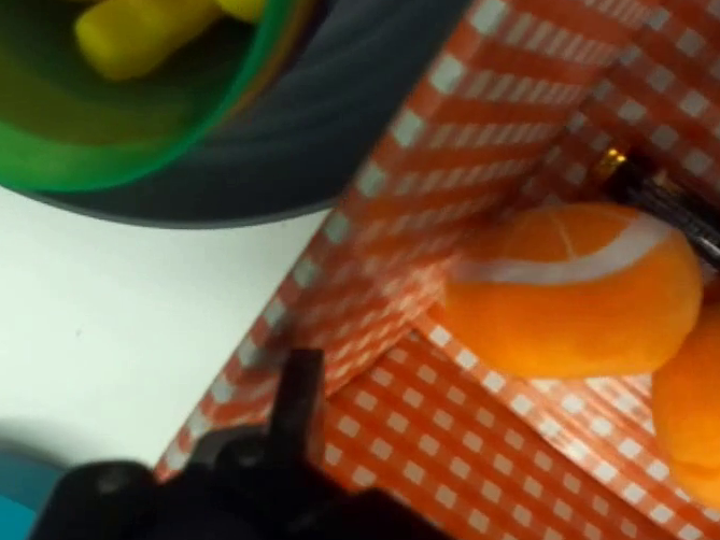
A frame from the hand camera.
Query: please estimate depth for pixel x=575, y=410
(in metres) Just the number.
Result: 0.238
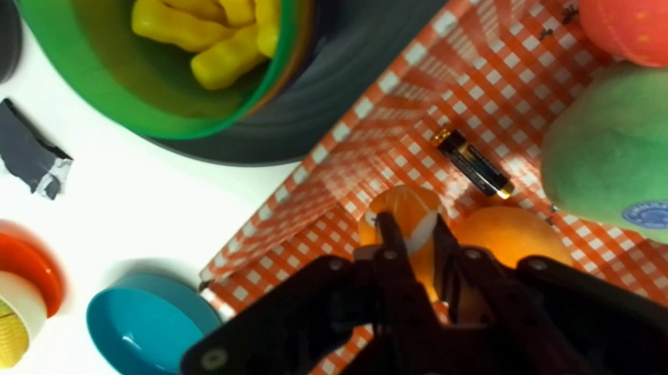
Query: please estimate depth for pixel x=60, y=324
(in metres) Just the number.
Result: 0.368
